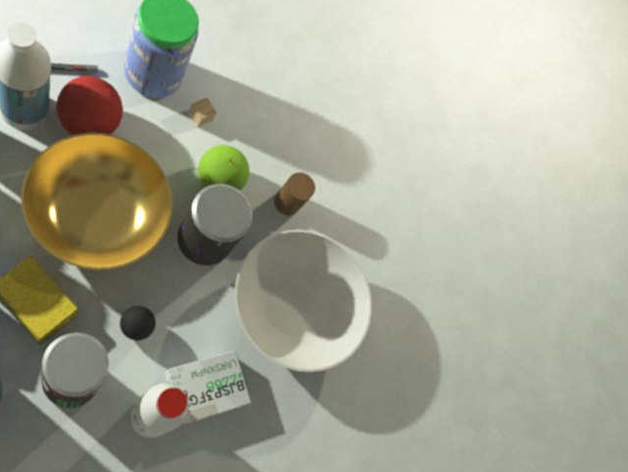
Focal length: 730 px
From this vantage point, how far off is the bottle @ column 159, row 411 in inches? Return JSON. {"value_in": 28.8}
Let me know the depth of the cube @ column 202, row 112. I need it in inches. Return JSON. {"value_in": 39.2}
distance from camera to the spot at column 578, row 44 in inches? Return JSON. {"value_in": 52.4}
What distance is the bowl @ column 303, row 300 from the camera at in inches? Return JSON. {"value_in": 38.7}
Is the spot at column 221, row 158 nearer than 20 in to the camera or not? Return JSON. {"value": false}
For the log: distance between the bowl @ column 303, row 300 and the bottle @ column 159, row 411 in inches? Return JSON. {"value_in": 11.9}
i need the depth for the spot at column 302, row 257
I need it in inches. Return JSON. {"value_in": 38.8}
